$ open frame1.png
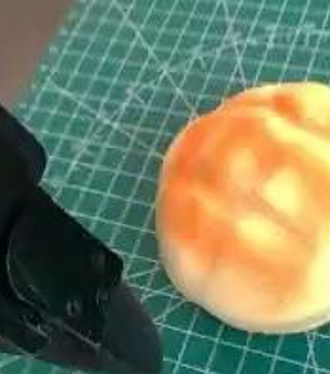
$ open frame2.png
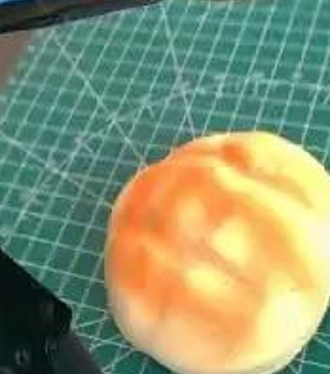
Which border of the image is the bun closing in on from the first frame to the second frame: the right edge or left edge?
left edge
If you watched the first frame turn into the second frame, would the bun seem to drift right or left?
left
